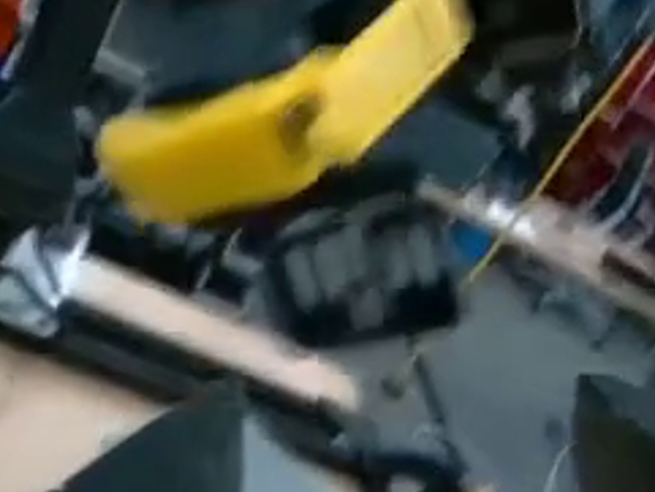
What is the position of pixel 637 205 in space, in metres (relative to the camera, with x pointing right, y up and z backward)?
(1.644, 0.214, -4.692)

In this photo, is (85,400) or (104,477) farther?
(85,400)

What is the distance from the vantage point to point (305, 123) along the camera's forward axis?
14.2 cm

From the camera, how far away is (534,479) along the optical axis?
2.981 m

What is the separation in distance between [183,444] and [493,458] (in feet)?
9.882

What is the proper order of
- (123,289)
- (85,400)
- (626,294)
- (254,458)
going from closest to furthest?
(254,458), (85,400), (123,289), (626,294)

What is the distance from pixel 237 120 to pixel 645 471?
84mm

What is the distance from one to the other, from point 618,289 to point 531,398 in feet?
3.848

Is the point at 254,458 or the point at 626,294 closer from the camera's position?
the point at 254,458

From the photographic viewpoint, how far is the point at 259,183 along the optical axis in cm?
14.8

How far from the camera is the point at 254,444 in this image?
56.8cm

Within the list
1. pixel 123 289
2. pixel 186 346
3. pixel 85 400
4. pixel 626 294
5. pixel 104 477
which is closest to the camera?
pixel 104 477

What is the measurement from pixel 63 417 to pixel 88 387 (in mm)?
48

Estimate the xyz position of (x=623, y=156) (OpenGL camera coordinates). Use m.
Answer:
(1.631, 0.492, -4.873)

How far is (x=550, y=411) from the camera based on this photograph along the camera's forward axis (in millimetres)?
3603

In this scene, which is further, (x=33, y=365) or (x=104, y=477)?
(x=33, y=365)

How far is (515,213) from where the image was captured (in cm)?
251.5

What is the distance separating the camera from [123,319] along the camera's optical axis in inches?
28.60

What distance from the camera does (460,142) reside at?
2249 millimetres

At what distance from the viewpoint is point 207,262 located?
2.371 meters

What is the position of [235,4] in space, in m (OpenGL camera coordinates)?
(-0.019, 0.049, -0.179)

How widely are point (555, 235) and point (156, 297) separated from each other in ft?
6.441

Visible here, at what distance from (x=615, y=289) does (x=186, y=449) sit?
8.534ft
